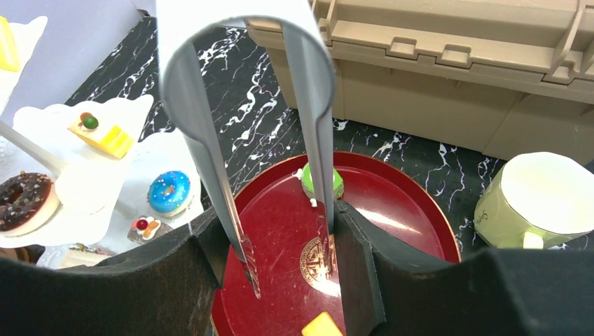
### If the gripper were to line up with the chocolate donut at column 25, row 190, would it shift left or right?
left

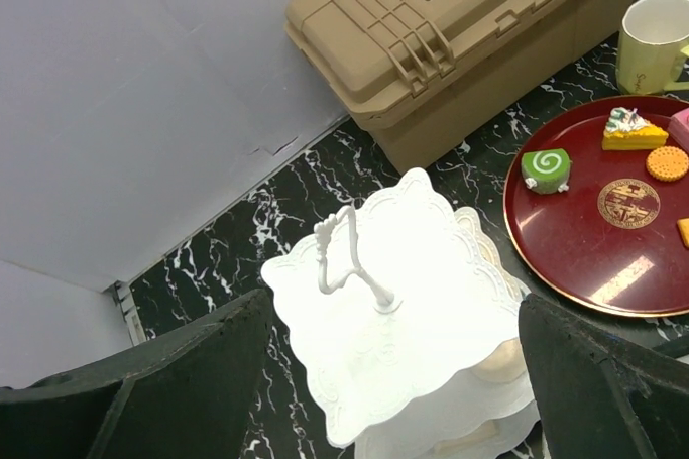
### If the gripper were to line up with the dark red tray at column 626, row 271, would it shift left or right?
right

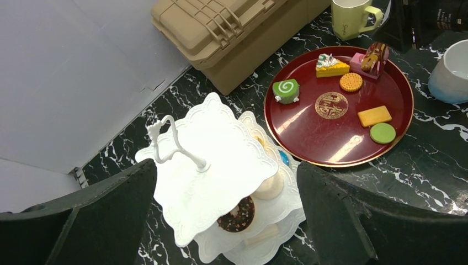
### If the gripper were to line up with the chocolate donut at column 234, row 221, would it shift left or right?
right

